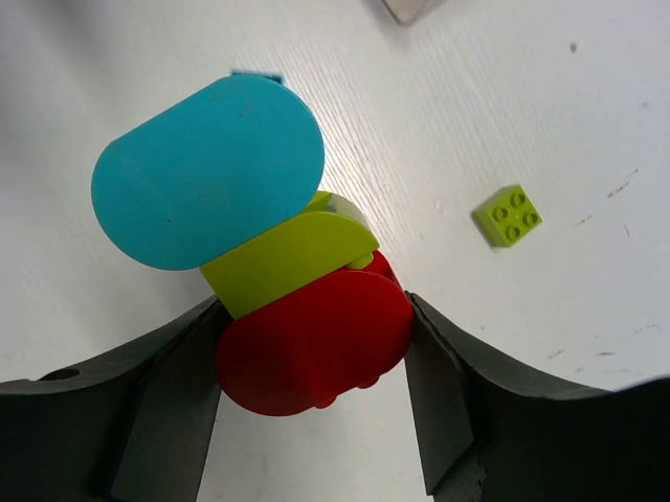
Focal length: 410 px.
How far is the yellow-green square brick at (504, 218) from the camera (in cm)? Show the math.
True size ≈ 3.6 cm
Edges: (483, 232), (530, 202)
Size in pixels = √((530 − 483)² + (232 − 202)²) = 56 px
Distance from the camera = focal length × true size ÷ size in pixels = 410 × 3.6 ÷ 56 = 26.4 cm
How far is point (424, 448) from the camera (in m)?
0.113
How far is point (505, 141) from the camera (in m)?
0.296
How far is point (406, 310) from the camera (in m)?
0.122
